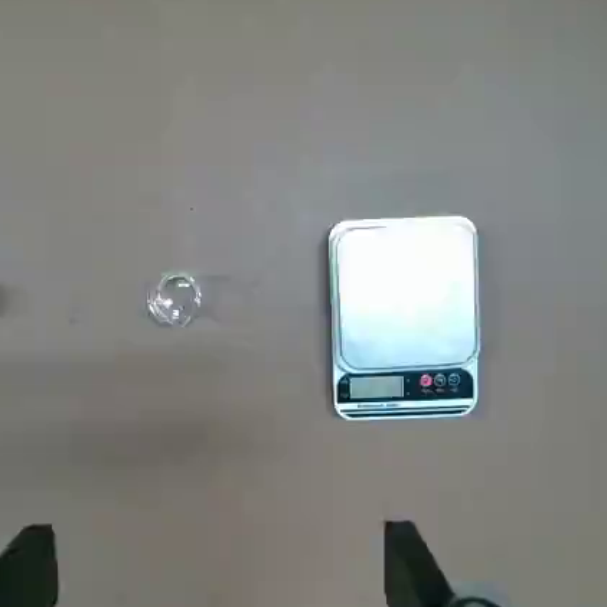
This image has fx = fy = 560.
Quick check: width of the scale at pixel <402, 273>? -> Close to 14.2 centimetres.
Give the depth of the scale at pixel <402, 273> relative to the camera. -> Its depth is about 54.2 centimetres.
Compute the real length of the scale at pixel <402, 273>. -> It's about 19.9 centimetres long.
